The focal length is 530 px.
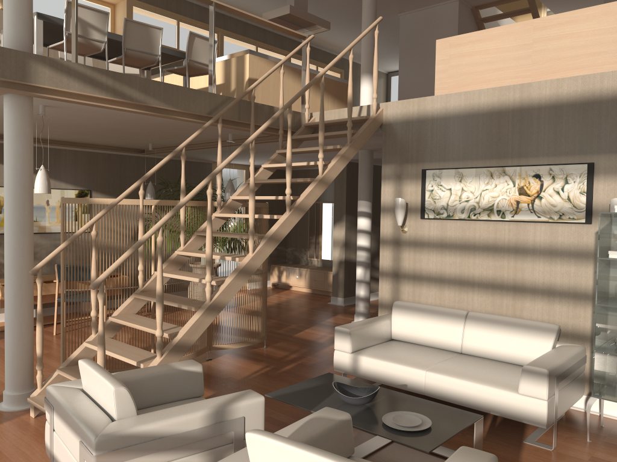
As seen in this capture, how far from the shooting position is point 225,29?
9674mm

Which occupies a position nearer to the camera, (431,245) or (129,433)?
(129,433)

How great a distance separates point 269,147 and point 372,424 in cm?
470

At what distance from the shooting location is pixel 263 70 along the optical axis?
7081 millimetres

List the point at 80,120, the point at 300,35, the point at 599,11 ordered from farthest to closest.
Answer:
the point at 300,35 > the point at 80,120 > the point at 599,11

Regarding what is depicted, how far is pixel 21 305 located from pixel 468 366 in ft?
11.3

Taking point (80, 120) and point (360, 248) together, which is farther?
point (360, 248)

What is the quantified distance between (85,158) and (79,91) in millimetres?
3898

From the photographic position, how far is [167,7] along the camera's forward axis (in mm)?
8774

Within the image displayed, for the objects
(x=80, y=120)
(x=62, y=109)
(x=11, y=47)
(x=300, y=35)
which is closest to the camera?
(x=11, y=47)

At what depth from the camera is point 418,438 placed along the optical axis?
301cm

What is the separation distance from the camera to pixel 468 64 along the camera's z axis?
513 centimetres

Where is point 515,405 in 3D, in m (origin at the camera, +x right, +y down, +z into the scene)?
(1.39, 1.17, 3.58)

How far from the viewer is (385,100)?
44.7 ft

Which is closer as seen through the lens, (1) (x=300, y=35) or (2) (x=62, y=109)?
(2) (x=62, y=109)

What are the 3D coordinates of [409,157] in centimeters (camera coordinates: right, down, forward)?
(101, -73, 535)

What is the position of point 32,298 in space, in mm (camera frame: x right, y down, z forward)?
(-2159, 530, 4175)

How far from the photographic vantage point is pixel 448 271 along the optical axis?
16.7 feet

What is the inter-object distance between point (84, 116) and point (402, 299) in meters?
3.71

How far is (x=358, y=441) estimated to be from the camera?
3648 millimetres

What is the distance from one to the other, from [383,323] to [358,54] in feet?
28.6

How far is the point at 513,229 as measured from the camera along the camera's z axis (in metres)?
4.68

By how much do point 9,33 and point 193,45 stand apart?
2221 mm
